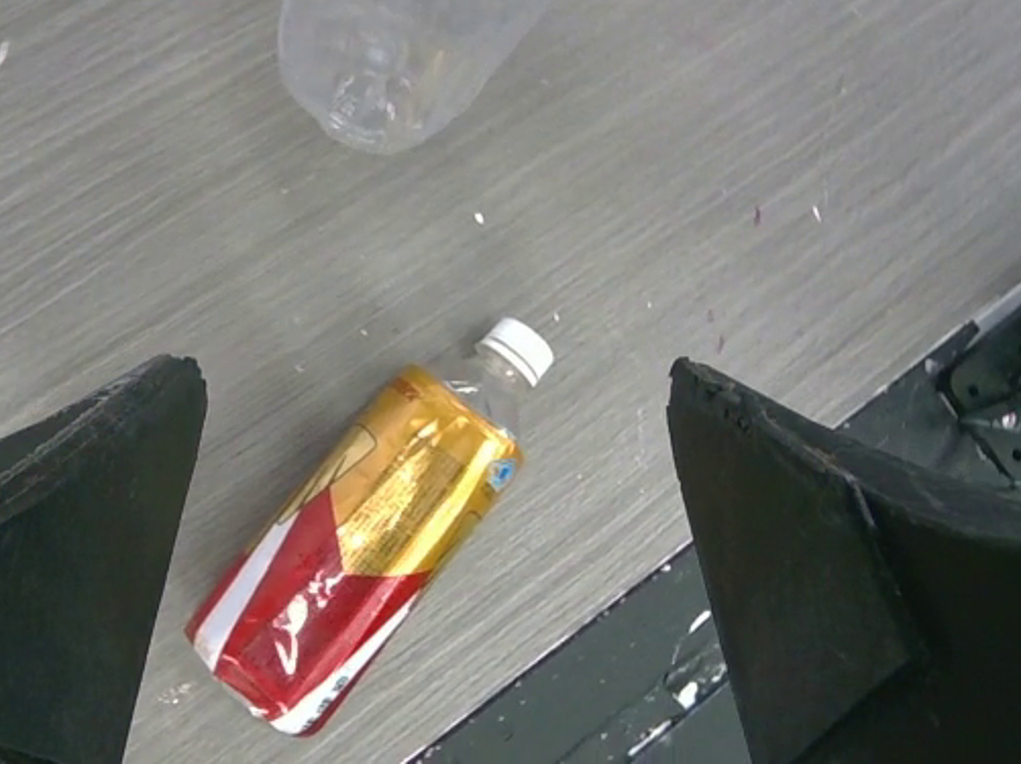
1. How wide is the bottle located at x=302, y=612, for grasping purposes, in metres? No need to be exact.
Something like 0.06 metres.
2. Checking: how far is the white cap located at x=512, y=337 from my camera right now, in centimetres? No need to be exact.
35 centimetres.
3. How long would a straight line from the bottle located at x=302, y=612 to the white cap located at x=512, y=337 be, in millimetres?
roughly 138 millimetres
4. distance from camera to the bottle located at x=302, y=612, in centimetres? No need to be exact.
Roughly 29 centimetres.
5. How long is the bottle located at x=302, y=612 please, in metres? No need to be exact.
Roughly 0.18 metres.
